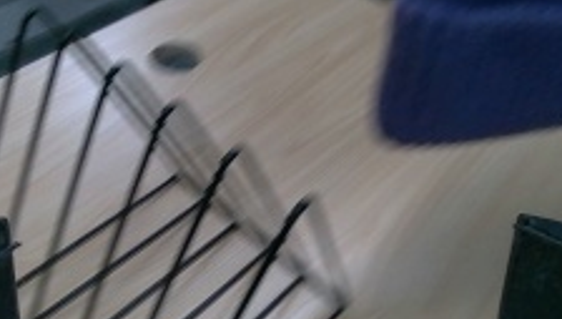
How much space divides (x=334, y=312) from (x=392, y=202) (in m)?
0.114

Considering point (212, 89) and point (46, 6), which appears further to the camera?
point (46, 6)

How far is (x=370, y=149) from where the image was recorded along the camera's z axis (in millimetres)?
471

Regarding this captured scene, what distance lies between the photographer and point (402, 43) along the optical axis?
212 mm

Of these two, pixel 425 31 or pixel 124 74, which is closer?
pixel 425 31

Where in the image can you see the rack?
(169, 270)

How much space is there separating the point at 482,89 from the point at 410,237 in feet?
0.680

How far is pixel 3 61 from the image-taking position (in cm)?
138.9

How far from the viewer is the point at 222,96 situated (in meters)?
0.491

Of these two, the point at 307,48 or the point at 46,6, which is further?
the point at 46,6

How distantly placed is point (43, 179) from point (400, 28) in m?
0.291

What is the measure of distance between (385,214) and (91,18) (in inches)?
54.98

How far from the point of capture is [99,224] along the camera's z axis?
0.370 meters

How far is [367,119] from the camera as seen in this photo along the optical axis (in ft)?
1.630

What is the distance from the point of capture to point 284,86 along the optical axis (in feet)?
1.684

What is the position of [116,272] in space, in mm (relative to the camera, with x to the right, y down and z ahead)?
(-109, 75, 346)

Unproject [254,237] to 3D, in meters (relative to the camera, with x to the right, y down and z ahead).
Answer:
(-0.019, 0.055, 0.385)

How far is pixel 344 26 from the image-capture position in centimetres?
60.0
